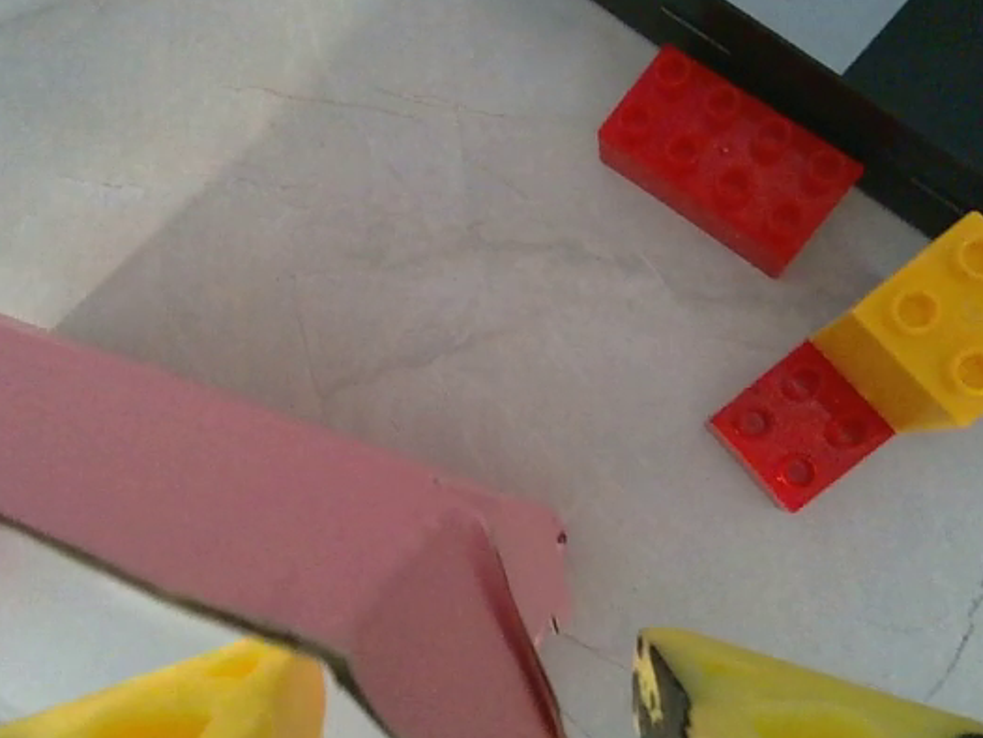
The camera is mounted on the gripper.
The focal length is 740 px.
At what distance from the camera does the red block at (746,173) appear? about 19.3 cm
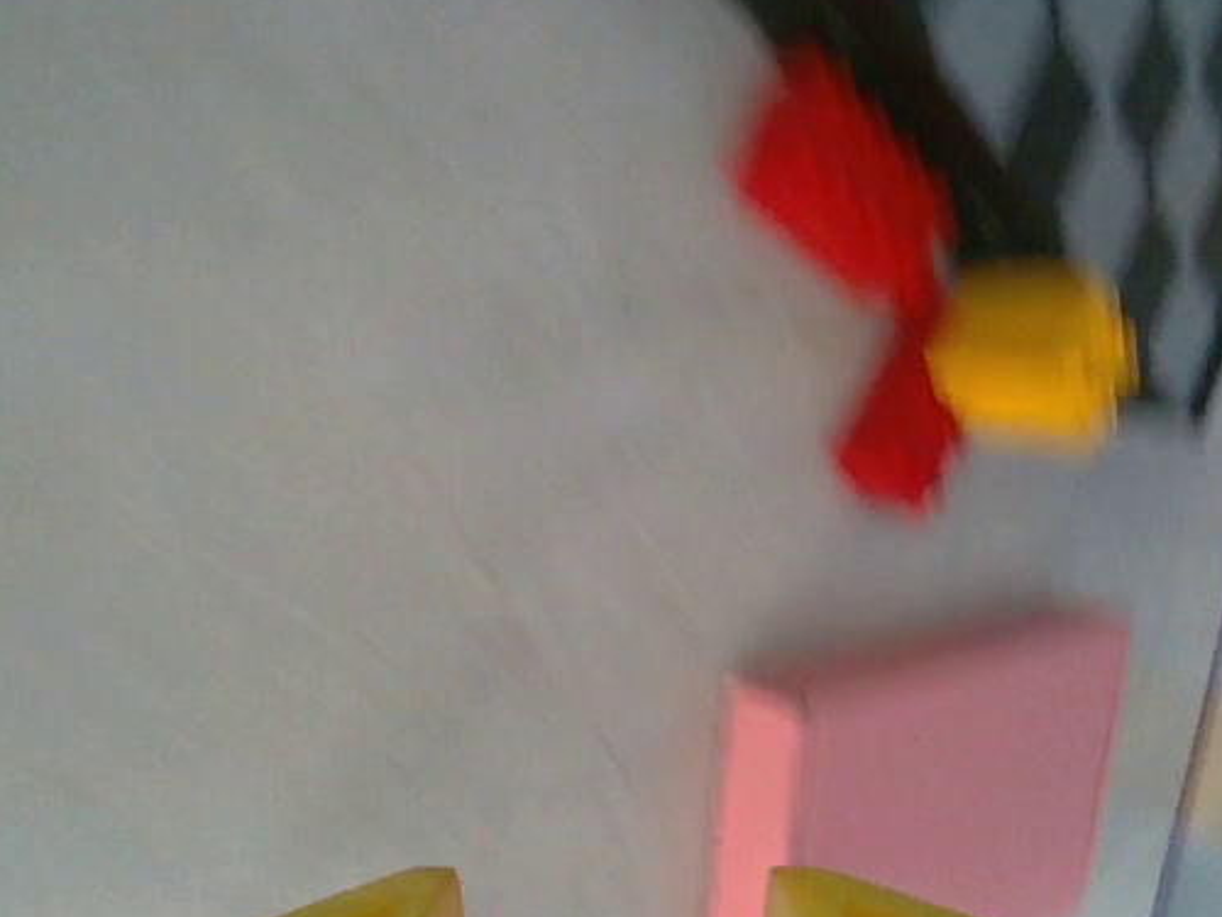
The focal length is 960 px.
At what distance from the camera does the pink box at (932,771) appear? about 31.2 cm
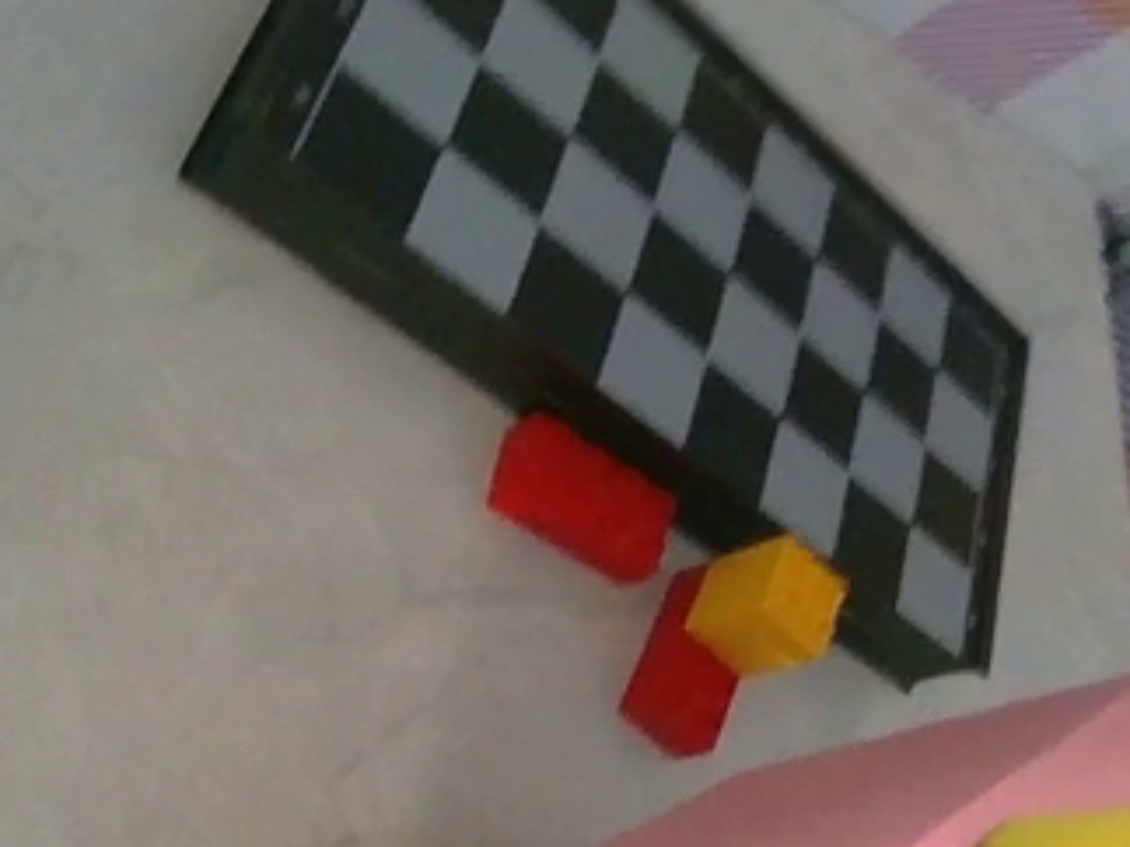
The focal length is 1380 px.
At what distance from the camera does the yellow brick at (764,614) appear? about 46.0 cm
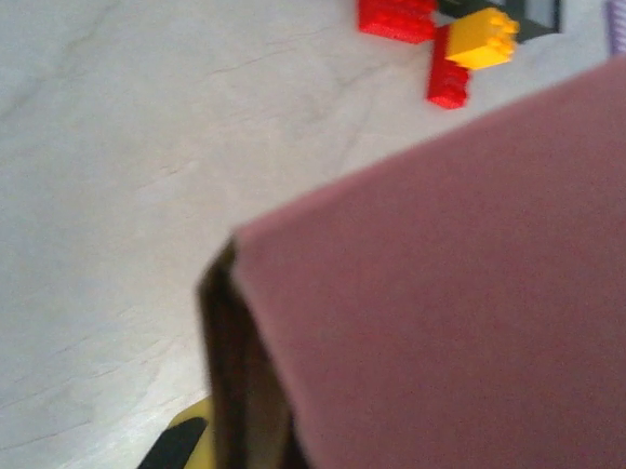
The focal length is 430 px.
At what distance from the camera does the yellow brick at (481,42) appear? about 32.3 cm
